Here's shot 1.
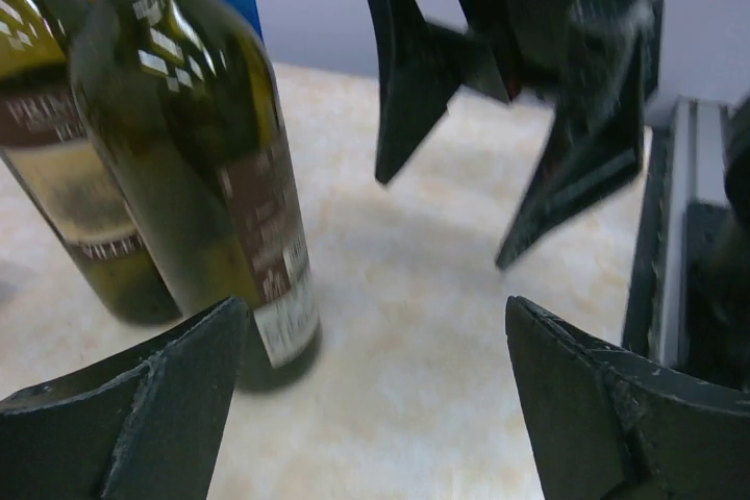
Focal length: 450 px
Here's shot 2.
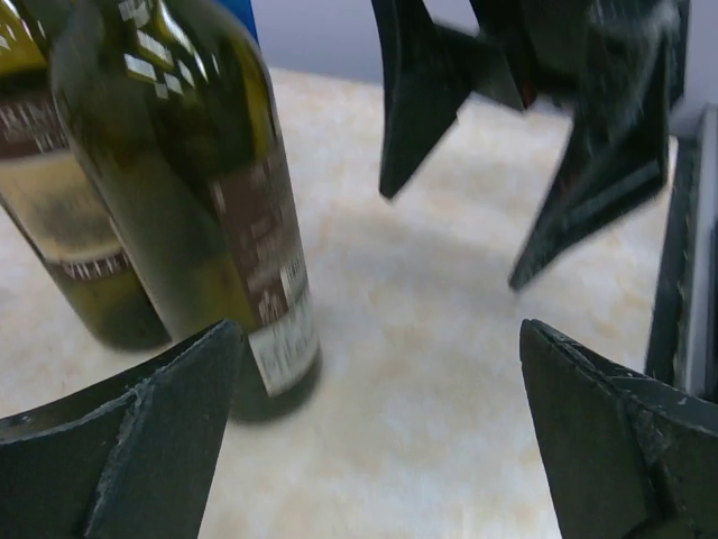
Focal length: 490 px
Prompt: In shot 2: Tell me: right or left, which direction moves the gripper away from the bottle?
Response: right

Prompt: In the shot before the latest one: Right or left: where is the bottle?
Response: left

